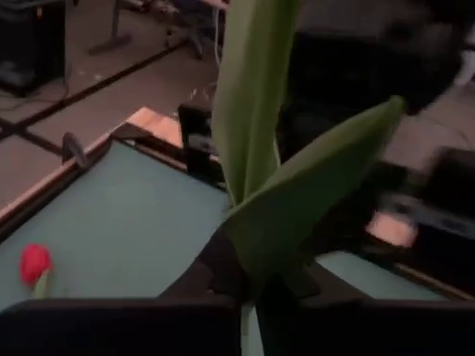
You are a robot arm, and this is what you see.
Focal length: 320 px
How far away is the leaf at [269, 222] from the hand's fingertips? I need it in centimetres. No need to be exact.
4 centimetres from the fingertips.
